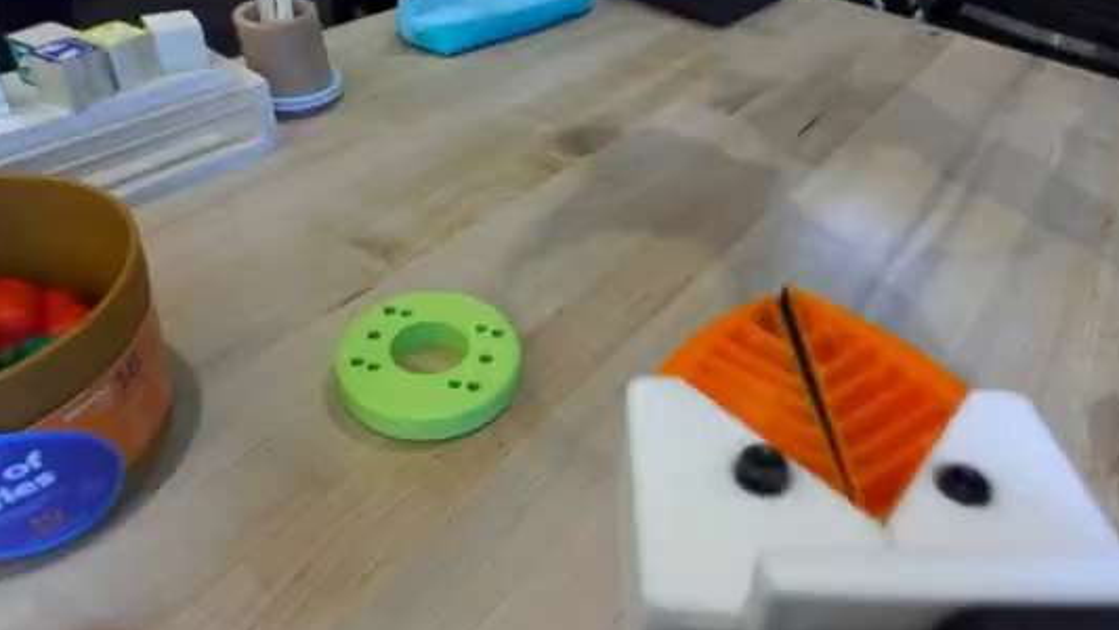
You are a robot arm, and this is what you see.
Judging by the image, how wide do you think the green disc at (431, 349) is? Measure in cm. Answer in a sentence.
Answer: Edge to edge, the green disc at (431, 349) spans 8.5 cm.
